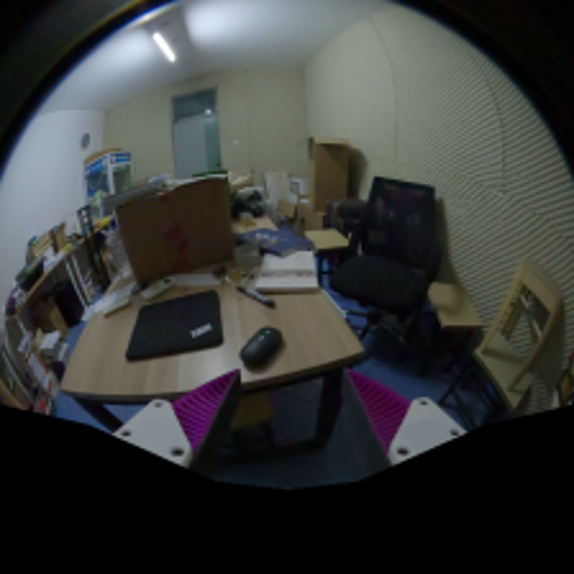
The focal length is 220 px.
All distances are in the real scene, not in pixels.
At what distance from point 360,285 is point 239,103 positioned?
373.5cm

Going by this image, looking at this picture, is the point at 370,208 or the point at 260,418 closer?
the point at 260,418

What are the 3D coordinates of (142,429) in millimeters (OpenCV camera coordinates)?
(-66, 65, 68)

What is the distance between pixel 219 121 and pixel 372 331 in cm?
383.9

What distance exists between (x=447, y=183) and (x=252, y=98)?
351.5 centimetres

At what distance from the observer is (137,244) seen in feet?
2.116

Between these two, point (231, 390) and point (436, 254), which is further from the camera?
point (436, 254)

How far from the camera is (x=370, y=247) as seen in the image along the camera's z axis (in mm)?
1421

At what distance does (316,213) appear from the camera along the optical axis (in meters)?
2.301

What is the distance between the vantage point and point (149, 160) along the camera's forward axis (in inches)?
115.63

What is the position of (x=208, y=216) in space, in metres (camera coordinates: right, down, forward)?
(-0.268, -0.239, 0.709)

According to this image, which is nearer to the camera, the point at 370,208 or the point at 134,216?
the point at 134,216

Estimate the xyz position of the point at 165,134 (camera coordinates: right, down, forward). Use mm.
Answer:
(-2147, -2669, 2782)

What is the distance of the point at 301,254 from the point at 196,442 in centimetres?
73.9

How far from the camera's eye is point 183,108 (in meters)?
2.610

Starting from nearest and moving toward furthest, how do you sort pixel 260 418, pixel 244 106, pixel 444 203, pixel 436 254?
1. pixel 260 418
2. pixel 436 254
3. pixel 444 203
4. pixel 244 106

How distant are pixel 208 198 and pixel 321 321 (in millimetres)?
535

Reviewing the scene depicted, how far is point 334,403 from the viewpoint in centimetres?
57.3

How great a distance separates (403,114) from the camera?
1125mm

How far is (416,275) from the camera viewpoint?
1149 mm

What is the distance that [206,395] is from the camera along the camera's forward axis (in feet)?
0.374

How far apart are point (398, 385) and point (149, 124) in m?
4.878

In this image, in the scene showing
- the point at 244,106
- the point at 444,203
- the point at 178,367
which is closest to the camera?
the point at 178,367
